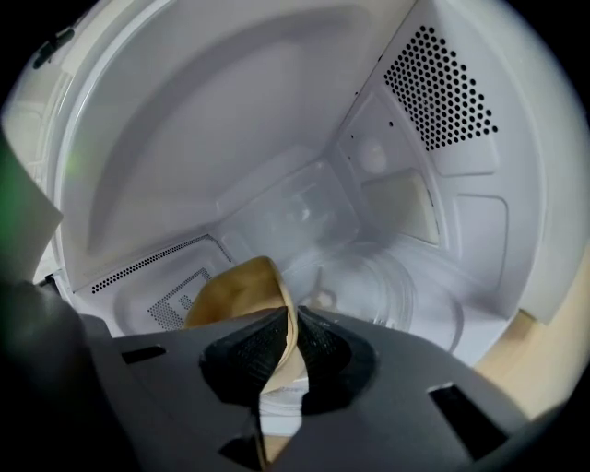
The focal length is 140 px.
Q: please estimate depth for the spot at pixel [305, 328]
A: Depth: 9 cm.
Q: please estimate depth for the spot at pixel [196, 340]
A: Depth: 5 cm.
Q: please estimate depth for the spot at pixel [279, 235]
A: Depth: 36 cm.
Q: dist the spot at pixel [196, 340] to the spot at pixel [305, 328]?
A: 7 cm
